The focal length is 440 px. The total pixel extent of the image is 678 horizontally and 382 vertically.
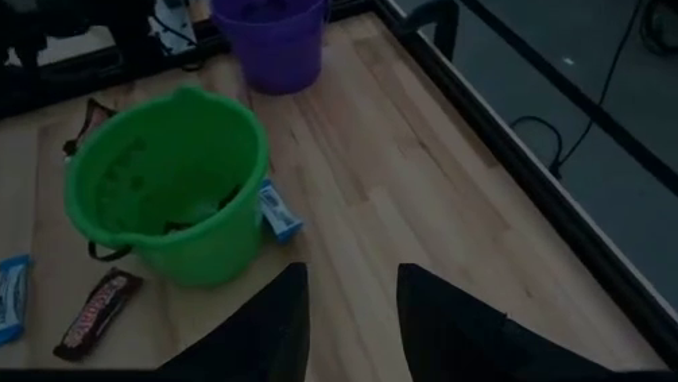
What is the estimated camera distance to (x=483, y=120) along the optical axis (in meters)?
0.530

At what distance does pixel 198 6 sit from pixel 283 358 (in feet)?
2.596

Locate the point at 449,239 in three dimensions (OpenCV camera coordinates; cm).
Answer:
(11.1, 5.0, 44.8)

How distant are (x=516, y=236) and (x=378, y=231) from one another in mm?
139

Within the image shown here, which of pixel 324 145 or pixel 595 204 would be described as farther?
pixel 595 204

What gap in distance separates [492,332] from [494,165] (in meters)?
0.463

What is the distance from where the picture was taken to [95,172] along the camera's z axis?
0.367m

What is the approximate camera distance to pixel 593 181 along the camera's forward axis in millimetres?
1560

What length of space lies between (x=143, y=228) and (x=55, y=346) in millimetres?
137

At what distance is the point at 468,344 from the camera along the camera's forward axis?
2.67 inches

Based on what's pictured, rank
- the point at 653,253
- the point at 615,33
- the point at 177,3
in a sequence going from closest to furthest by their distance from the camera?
the point at 177,3
the point at 653,253
the point at 615,33

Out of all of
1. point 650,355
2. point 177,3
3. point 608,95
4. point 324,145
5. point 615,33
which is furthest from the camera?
point 615,33

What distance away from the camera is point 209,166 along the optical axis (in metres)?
0.447

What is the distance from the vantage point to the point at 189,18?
0.695m

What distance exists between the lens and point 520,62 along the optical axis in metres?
1.981

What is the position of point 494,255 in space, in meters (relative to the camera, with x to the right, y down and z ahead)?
(0.151, 0.064, 0.434)

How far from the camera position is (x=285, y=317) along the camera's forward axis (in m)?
0.073

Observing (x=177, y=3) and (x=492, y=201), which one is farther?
(x=177, y=3)

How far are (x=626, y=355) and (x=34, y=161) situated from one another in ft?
2.242

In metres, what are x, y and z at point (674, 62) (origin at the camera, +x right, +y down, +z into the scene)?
(1.406, -0.536, 1.920)

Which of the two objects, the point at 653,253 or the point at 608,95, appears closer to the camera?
the point at 653,253

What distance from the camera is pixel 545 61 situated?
1.972 meters

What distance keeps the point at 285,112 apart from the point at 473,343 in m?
0.531
